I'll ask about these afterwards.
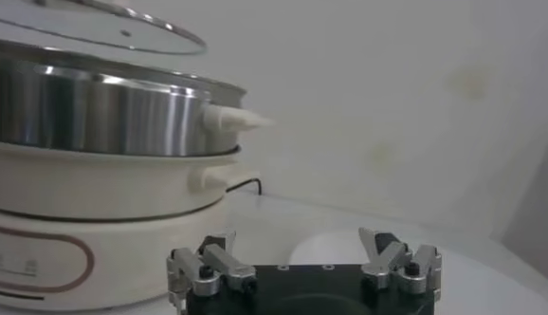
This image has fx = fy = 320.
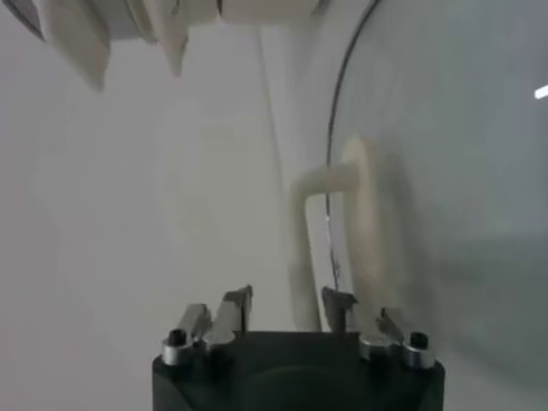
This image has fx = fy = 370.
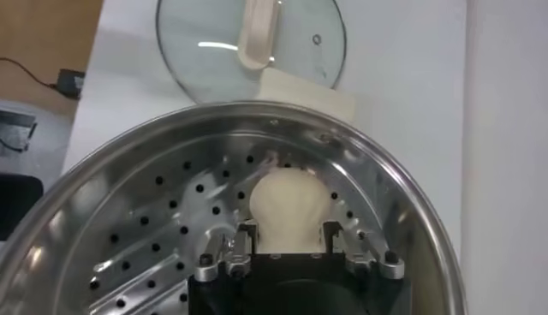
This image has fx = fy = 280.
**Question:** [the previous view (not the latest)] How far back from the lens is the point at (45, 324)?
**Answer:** around 486 mm

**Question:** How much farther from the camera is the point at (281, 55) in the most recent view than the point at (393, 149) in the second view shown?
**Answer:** 178 mm

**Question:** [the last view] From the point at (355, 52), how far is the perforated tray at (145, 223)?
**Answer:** around 358 mm

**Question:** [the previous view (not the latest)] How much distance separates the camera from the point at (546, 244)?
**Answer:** around 125 mm

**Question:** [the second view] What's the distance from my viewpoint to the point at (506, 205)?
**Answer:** around 140 mm

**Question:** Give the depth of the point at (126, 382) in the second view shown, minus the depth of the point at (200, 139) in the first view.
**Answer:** 189 mm

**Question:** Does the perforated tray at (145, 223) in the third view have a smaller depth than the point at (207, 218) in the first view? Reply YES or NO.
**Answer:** YES

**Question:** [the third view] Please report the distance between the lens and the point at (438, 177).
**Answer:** around 415 mm

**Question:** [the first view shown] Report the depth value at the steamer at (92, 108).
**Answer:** around 243 mm

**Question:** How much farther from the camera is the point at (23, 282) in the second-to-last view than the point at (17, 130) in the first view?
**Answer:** 257 mm

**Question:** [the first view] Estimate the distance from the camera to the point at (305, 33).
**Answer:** around 664 mm

